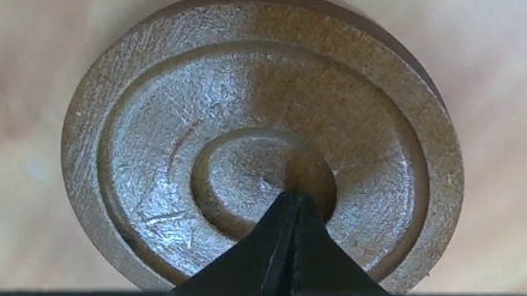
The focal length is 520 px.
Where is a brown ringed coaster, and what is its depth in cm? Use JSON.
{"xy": [255, 96], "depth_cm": 13.0}
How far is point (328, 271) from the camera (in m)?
0.089
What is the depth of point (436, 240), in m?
0.144
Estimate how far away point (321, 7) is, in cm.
12.1
